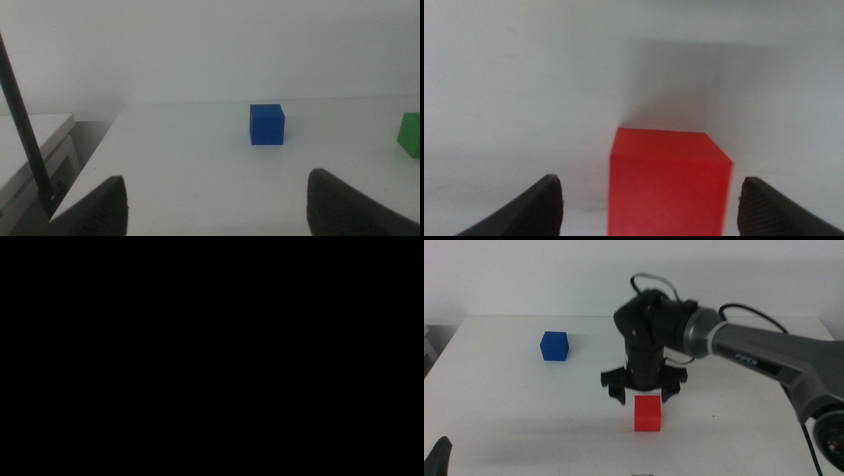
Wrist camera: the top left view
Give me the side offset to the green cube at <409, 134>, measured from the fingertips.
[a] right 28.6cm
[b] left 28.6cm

a

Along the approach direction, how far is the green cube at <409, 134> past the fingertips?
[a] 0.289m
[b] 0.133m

a

